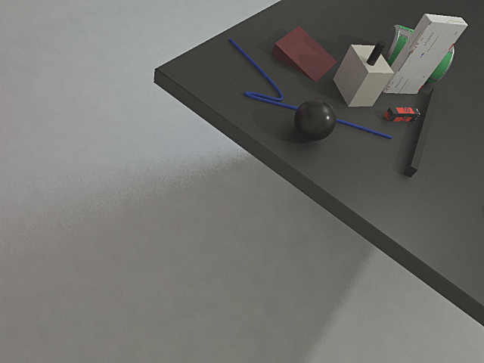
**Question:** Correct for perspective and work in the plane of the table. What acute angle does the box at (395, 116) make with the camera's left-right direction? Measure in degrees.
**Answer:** 12

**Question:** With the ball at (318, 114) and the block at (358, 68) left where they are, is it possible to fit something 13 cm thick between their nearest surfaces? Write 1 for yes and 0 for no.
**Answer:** 0

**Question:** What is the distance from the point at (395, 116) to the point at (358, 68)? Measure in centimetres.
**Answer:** 10

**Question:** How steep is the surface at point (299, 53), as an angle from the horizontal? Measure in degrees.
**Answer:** 14

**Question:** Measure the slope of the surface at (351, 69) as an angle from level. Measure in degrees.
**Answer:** 90

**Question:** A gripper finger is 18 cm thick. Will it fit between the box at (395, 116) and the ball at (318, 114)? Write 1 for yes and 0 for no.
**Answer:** 0

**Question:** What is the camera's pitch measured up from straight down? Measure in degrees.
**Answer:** 39

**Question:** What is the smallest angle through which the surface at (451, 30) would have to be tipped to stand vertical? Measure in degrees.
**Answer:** 0

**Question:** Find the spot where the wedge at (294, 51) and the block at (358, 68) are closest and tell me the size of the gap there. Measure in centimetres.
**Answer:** 2

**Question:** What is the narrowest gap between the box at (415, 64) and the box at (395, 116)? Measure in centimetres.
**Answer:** 5

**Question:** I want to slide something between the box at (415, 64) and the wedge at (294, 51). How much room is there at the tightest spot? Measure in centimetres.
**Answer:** 9

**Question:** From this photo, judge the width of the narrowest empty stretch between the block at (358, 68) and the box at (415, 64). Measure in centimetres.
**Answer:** 4

